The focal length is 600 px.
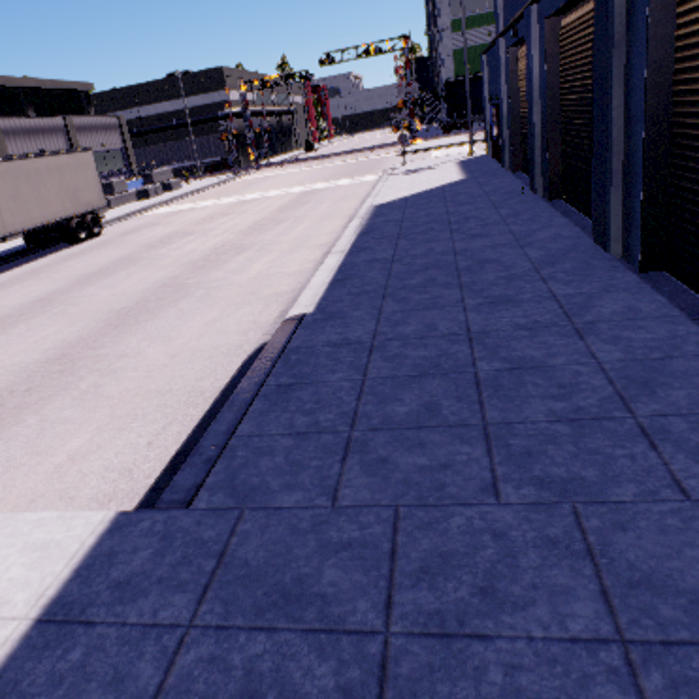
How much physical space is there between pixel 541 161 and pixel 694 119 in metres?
9.87

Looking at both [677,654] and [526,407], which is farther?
[526,407]

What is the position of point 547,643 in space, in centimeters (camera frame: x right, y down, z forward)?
(105, 160, 337)

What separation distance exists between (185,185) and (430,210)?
4086 cm

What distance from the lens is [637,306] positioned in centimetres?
815

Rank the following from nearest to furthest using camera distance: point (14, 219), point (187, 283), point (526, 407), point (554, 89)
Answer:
point (526, 407)
point (187, 283)
point (554, 89)
point (14, 219)

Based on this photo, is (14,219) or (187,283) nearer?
(187,283)

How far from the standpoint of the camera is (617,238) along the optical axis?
35.1 feet

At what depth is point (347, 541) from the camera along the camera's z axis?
14.3 feet

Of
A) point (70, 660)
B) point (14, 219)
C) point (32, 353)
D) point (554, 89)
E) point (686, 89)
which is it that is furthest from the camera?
point (14, 219)

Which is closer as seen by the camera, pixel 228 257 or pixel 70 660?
pixel 70 660

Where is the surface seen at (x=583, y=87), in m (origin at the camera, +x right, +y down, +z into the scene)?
(5.04, -5.74, 13.85)

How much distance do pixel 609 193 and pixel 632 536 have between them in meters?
7.80

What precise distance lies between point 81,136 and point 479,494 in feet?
150

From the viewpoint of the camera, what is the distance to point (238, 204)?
32.0 meters

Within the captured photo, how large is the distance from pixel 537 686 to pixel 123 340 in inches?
376

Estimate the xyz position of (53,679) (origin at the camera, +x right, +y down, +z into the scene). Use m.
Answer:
(-1.78, 1.98, 3.44)

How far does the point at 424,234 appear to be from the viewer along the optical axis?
14815 mm

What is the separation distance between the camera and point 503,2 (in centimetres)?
2304

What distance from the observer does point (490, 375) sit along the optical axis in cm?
672

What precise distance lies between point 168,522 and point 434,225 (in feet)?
40.9

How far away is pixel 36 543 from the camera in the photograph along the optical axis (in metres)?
4.75

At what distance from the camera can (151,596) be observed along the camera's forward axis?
4.02 metres
